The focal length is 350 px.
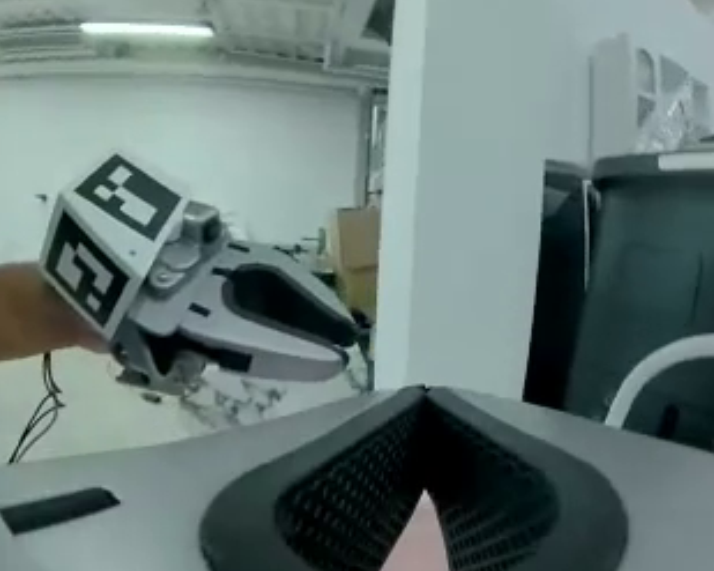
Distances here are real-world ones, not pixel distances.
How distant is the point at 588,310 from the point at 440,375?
36.2cm

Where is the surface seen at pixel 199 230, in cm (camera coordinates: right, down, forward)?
(-10.2, -3.3, 22.1)

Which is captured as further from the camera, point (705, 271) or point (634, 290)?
point (634, 290)

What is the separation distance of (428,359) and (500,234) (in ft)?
0.713

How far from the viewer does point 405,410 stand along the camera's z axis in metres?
0.102

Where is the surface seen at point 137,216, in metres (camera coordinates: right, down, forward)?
(-0.129, -0.035, 0.191)

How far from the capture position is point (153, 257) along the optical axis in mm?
188

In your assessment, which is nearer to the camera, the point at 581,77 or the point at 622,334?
the point at 622,334

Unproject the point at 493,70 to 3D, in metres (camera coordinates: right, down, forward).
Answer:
(0.202, -0.328, 0.439)

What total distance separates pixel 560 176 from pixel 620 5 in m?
1.522

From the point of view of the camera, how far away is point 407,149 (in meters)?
0.484

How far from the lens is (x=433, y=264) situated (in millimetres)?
486

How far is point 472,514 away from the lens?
89 millimetres

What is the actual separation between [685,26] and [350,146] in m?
3.117

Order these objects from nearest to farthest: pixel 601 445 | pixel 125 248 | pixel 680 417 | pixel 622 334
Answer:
1. pixel 601 445
2. pixel 125 248
3. pixel 680 417
4. pixel 622 334

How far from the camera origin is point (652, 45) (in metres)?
1.191

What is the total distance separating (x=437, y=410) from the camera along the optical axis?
10.3 cm

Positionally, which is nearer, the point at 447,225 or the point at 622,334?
the point at 447,225

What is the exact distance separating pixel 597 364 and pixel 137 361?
734 mm

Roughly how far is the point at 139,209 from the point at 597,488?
0.772 ft

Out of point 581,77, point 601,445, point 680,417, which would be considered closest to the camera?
point 601,445

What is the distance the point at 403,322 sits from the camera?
520mm

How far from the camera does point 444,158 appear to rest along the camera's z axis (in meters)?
0.458
